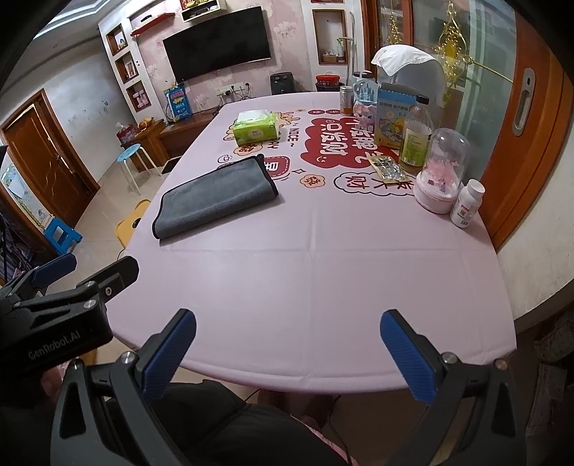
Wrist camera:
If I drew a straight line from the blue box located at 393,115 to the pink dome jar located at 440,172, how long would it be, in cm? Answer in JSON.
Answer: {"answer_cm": 22}
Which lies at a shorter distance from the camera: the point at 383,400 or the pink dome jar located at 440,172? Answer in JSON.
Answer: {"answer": "pink dome jar located at 440,172"}
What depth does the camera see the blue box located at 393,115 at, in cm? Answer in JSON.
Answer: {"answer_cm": 45}
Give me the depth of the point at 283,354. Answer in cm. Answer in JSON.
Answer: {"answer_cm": 29}
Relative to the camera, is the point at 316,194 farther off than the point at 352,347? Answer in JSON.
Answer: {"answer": true}
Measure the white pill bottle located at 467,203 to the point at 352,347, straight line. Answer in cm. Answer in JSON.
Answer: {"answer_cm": 34}
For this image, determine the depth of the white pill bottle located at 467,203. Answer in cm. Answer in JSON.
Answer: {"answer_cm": 31}
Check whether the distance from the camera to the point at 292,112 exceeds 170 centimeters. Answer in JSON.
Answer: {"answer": false}
